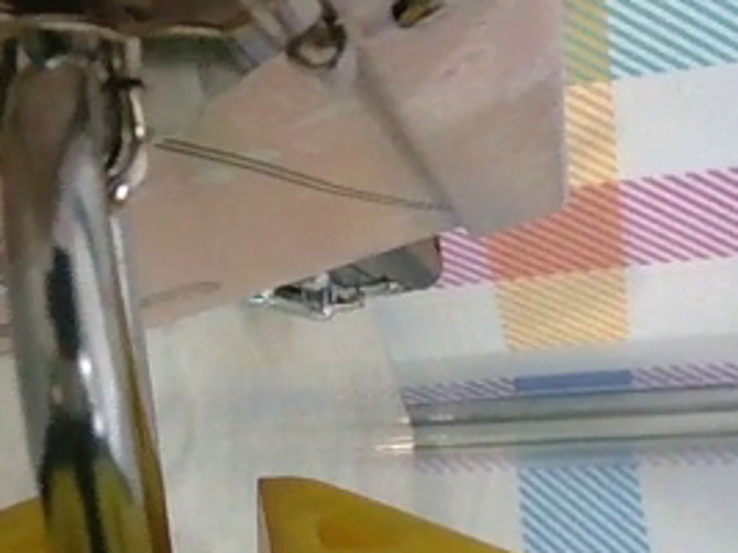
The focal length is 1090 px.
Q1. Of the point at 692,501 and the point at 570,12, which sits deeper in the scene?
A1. the point at 692,501

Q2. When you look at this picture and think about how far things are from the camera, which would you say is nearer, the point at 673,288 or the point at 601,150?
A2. the point at 601,150

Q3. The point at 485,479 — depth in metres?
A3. 0.919 metres

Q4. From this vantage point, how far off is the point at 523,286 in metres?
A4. 0.802 metres

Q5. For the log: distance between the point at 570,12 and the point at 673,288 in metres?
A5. 0.269 metres

